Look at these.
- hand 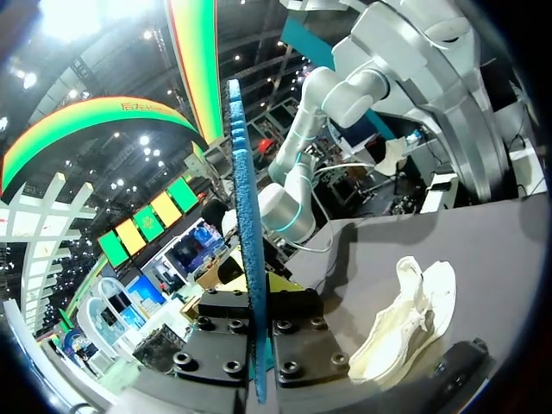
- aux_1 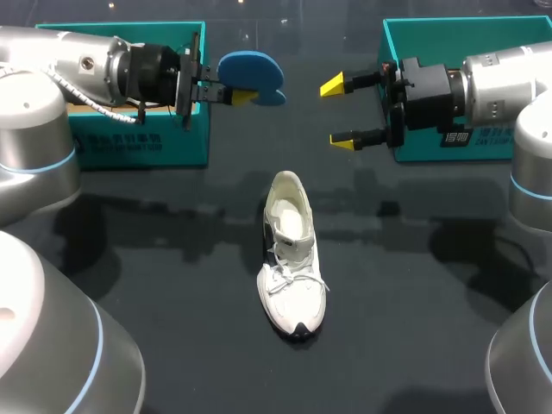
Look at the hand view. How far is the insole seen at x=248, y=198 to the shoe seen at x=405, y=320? 14.1 inches
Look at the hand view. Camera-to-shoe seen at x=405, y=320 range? 8.4 inches
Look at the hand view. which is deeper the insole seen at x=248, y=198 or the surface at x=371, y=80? The surface at x=371, y=80
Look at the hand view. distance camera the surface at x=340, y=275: 22.1 inches
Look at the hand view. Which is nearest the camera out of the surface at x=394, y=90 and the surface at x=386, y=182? The surface at x=394, y=90
